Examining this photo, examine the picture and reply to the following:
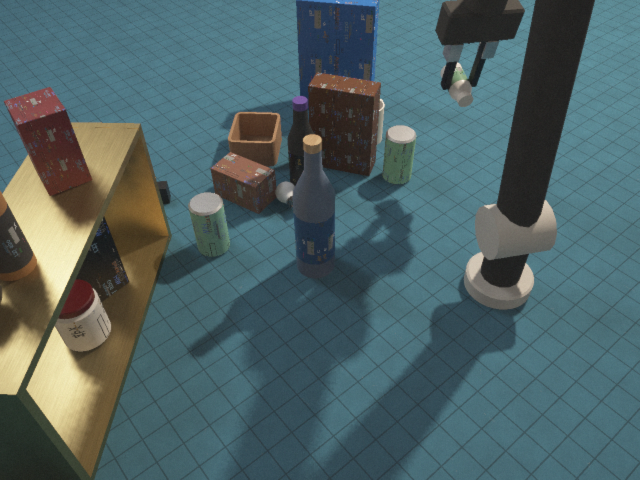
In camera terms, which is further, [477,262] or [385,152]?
[385,152]

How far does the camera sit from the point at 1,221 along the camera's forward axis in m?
0.702

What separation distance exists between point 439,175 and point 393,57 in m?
0.562

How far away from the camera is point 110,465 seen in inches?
34.25

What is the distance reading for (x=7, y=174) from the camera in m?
1.364

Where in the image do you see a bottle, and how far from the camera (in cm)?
(314, 214), 100.3 cm

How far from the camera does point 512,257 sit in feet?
3.279

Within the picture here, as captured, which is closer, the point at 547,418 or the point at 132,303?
the point at 547,418

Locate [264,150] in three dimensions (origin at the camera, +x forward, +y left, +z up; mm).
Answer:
(1339, 129, 208)

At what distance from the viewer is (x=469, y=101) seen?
1124 millimetres

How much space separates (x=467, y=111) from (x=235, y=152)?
0.629m

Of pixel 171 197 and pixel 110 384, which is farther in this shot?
pixel 171 197

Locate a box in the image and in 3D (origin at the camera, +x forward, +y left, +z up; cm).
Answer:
[244, 182], at (121.2, 15.9, 12.1)

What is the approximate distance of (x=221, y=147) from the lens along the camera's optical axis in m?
1.427

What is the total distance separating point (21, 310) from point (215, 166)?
1.968 feet

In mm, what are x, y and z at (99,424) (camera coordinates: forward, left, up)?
(901, 345, -289)

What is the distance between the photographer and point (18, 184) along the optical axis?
35.42 inches

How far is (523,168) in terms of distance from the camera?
887mm

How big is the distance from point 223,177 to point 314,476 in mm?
652
